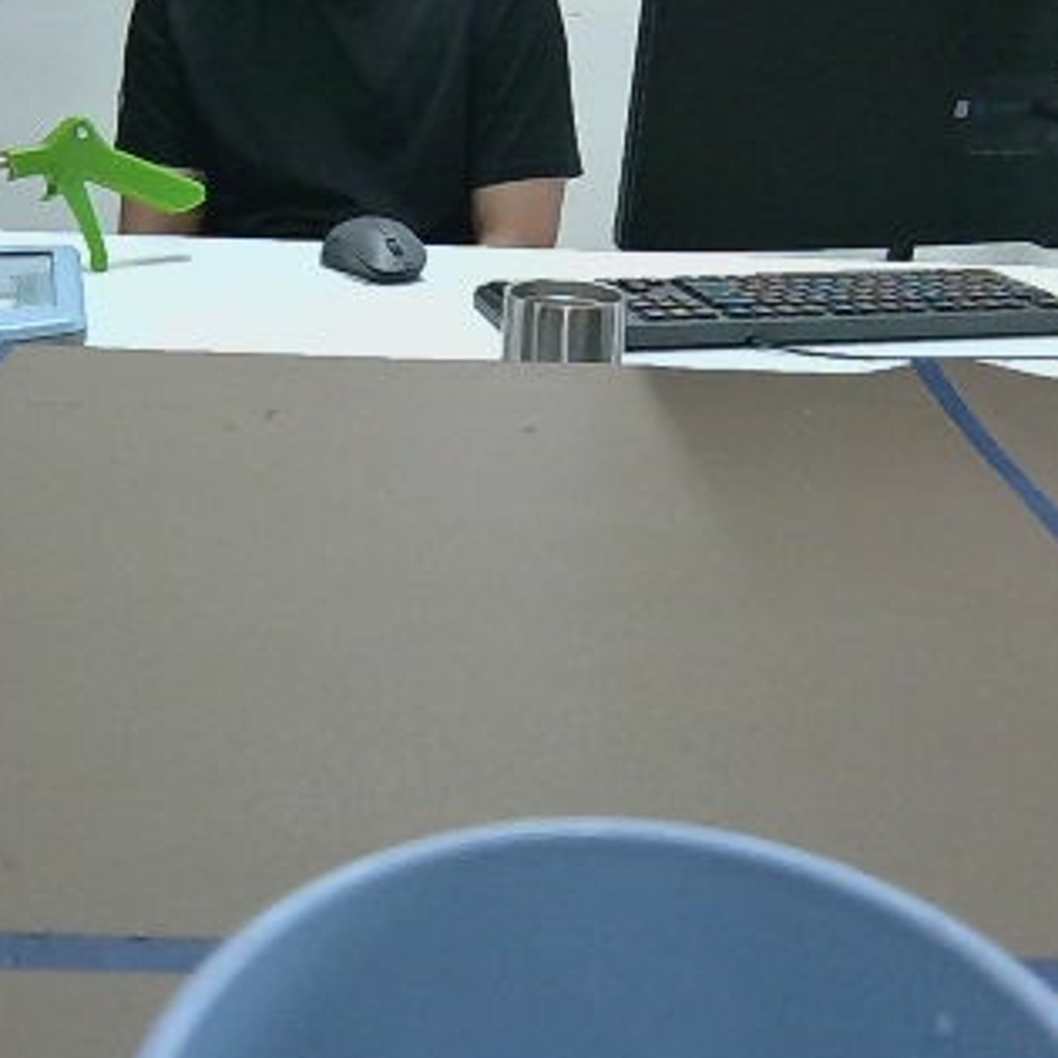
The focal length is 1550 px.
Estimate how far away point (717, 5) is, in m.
0.71
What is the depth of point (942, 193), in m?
0.79
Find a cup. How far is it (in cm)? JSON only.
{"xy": [569, 324], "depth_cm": 70.7}
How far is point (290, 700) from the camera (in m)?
0.39
